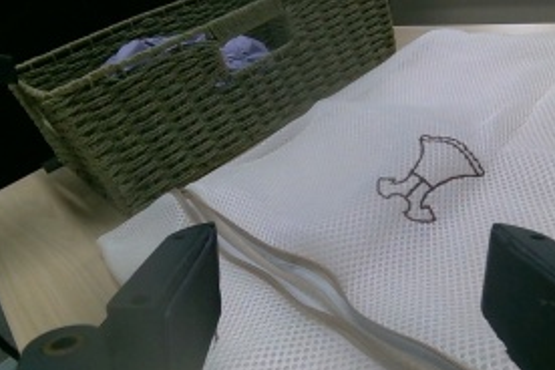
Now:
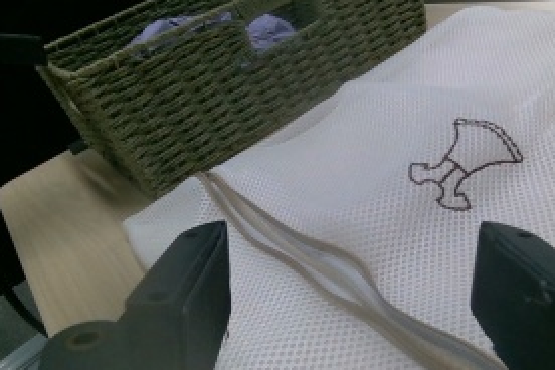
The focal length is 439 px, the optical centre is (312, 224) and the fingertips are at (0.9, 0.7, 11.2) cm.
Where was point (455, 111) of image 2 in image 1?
[420, 128]
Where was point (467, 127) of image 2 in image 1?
[432, 143]
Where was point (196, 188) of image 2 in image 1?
[171, 204]
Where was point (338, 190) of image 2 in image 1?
[310, 204]
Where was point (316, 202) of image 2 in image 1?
[288, 216]
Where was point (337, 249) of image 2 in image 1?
[308, 261]
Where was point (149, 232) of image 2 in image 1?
[125, 248]
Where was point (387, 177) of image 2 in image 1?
[356, 192]
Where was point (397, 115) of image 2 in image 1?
[366, 132]
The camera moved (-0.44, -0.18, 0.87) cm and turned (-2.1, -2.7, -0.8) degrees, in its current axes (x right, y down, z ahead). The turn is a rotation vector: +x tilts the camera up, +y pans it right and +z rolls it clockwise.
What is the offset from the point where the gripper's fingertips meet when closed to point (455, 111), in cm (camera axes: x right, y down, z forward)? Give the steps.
Match in image 1: (420, 128)
Lens distortion: small
With the camera's turn undone = (420, 128) rotated by (2.1, 2.7, 0.8) degrees = (445, 111)
Parallax in x = 445 − 455 = -10 px
Pixels from centre = 445 − 312 = 133 px
Depth = (focal length × move right − pixels from centre × move ahead) / parallax = (439 × (-0.44) − 133 × 0.87) / (-10) = (-193.16 − 115.71) / (-10) = -308.87 / (-10) = 30.9 cm
Right of the camera = (x − centre x) × depth / focal length = (455 − 312) × 30.9 / 439 = 10.1 cm
Down from the camera = (y − centre y) × depth / focal length = (111 − 224) × 30.9 / 439 = -8.0 cm
Offset = (right, down, depth) − fingertips = (10.1, -8.0, 30.9) − (0.9, 0.7, 11.2) = (9.2, -8.7, 19.7) cm
Would the fingertips close on that exact spot? no
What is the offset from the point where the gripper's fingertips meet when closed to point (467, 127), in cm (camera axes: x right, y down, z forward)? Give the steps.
Match in image 1: (432, 143)
Lens distortion: small, but the shift is too small to rely on once the turn is undone
Depth ≈ 28.5 cm
Right of the camera = (x − centre x) × depth / focal length = (467 − 312) × 28.5 / 439 = 10.1 cm
Down from the camera = (y − centre y) × depth / focal length = (127 − 224) × 28.5 / 439 = -6.3 cm
Offset = (right, down, depth) − fingertips = (10.1, -6.3, 28.5) − (0.9, 0.7, 11.2) = (9.2, -7.0, 17.3) cm
Would the fingertips close on that exact spot? no
